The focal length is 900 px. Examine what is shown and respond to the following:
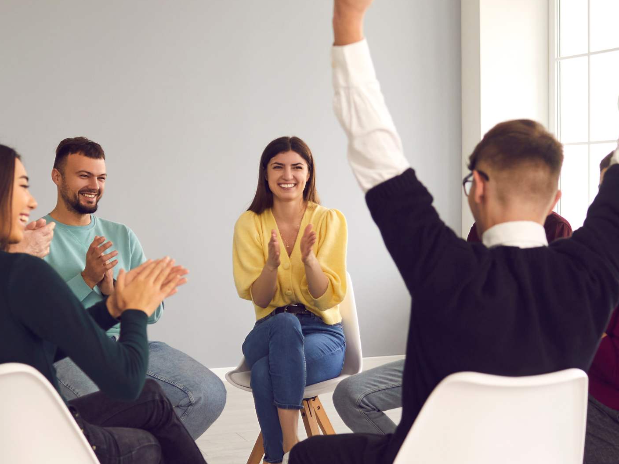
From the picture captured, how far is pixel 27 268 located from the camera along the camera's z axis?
167cm

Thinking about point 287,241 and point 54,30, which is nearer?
point 287,241

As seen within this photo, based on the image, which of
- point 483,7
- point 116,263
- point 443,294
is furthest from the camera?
point 483,7

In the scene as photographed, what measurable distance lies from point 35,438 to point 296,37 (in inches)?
167

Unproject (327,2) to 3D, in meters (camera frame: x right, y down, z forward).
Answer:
(0.11, -1.40, 5.58)

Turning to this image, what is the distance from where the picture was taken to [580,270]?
1511 millimetres

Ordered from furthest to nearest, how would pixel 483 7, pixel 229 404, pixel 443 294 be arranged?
pixel 483 7 > pixel 229 404 > pixel 443 294

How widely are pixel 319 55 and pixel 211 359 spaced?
1976mm

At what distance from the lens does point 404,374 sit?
1619 mm

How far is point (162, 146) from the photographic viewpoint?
5.30 meters

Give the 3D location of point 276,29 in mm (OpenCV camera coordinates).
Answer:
(-197, -1217, 5483)

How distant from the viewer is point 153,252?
530 centimetres

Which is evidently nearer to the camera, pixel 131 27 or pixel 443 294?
pixel 443 294

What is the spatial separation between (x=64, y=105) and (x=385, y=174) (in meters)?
4.02

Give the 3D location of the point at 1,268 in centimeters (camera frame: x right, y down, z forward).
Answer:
(-58, 7, 169)

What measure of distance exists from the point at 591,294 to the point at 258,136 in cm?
408

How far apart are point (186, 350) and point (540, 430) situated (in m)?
4.08

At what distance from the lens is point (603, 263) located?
1.52 m

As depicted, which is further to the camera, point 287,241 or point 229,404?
point 229,404

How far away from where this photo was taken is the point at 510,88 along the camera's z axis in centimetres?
569

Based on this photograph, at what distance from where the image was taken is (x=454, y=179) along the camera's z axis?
5.93 metres

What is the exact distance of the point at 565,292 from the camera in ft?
4.89

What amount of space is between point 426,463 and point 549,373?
25cm
